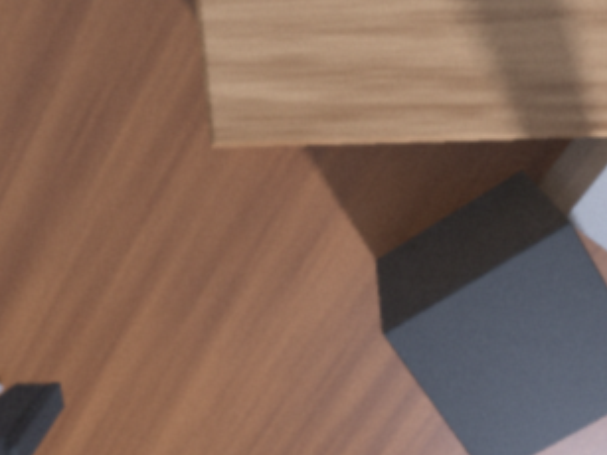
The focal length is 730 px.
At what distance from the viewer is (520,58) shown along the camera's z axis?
12.7cm

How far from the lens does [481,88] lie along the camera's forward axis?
0.129 metres

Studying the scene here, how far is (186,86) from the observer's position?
0.630 ft

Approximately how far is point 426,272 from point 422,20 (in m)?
0.066

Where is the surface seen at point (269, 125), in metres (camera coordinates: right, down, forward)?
(-0.006, -0.018, 0.133)

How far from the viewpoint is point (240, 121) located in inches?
5.26

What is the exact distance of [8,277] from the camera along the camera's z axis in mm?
211

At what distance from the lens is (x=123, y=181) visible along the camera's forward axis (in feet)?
0.659

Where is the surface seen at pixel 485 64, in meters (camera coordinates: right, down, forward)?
(0.032, -0.029, 0.128)

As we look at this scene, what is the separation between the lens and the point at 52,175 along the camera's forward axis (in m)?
0.202

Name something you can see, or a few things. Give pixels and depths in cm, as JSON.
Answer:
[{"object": "block", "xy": [509, 325], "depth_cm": 15.6}]

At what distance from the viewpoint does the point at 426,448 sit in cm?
22.1
